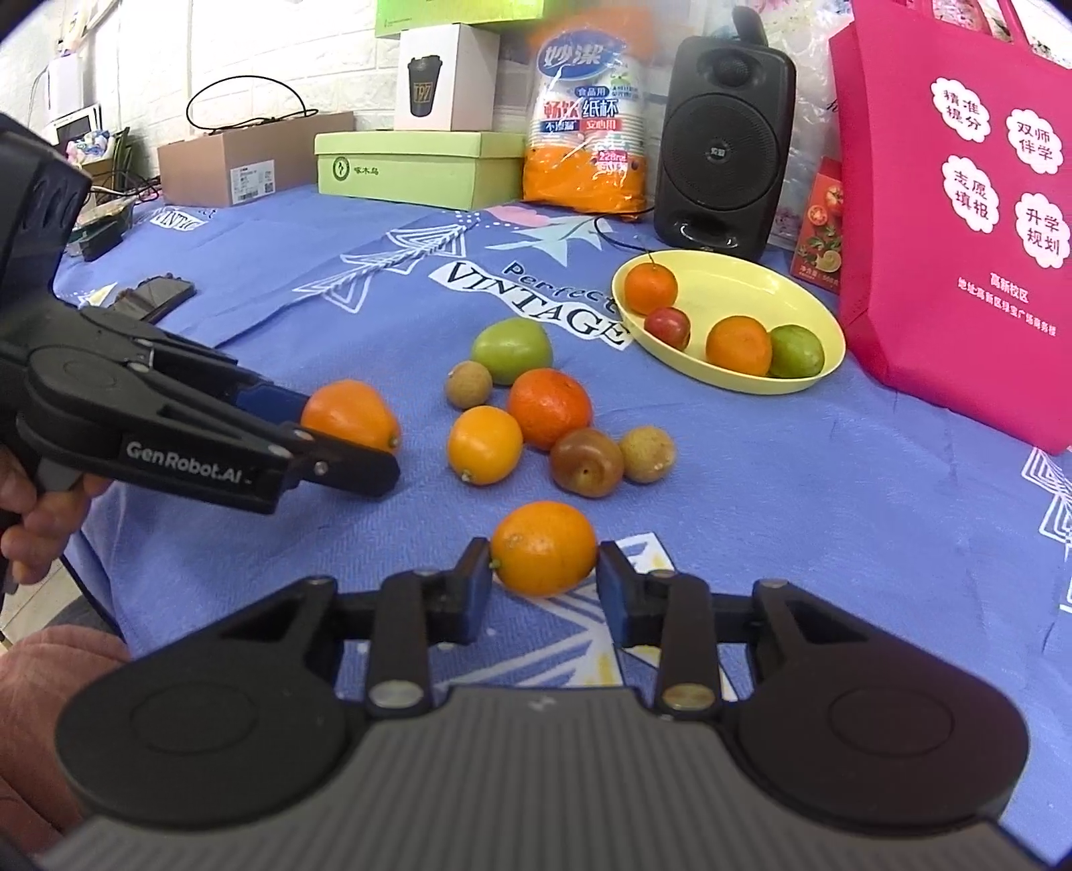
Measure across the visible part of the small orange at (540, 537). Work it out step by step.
Actual size ≈ 2.7 cm
Edge pixels: (532, 502), (555, 595)
Size in pixels = √((555 − 532)² + (595 − 502)²) = 96 px
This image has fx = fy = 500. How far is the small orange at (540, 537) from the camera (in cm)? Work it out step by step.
Distance = focal length × actual size / size in pixels = 500 × 2.7 / 96 = 14.1 cm
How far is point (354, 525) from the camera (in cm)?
20.1
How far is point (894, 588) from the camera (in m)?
0.185
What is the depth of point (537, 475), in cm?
23.3
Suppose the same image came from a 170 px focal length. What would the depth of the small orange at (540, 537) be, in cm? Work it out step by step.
Distance = focal length × actual size / size in pixels = 170 × 2.7 / 96 = 4.8 cm
